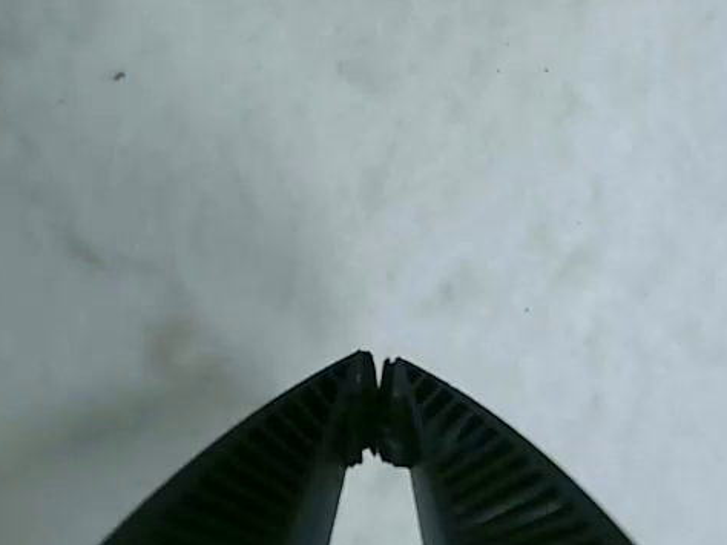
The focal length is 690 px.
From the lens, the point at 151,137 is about 139 millimetres away.
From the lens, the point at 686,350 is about 181 millimetres away.
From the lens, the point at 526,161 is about 167 millimetres away.
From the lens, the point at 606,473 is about 170 millimetres away.
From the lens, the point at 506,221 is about 164 millimetres away.
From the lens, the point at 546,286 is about 167 millimetres away.
